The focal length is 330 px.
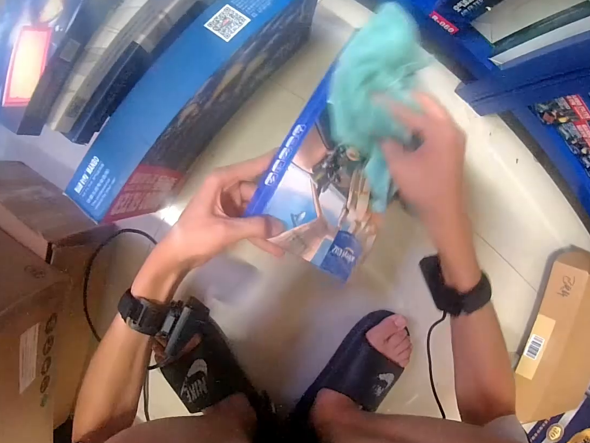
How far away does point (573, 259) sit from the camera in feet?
1.60

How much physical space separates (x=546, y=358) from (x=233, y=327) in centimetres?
62.2

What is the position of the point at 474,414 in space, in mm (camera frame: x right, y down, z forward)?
(219, 232, 312)

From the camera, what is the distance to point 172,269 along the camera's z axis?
12.30 inches

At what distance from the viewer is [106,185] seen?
0.29 meters

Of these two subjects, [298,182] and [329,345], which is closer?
[298,182]

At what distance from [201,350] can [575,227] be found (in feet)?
2.61

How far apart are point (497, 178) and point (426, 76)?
0.739 ft

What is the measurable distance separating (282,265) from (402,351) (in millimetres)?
242

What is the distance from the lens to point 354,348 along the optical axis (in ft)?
1.63

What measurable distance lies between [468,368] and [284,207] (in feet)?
0.92

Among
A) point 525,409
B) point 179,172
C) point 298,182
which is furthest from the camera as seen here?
point 525,409

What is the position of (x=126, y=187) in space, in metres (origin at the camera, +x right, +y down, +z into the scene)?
(-0.176, -0.039, 0.316)

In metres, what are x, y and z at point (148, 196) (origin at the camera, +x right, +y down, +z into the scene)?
(-0.190, -0.036, 0.402)

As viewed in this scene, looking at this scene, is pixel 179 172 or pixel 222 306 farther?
pixel 222 306

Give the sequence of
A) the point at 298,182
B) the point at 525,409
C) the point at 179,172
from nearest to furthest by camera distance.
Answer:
the point at 298,182 → the point at 179,172 → the point at 525,409

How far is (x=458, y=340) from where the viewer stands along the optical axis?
33.5 centimetres

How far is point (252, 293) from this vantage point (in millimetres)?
507

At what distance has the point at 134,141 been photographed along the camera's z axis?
0.29 m

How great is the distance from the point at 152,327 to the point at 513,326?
65.6cm

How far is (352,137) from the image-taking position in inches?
13.30

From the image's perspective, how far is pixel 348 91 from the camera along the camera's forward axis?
0.31 meters
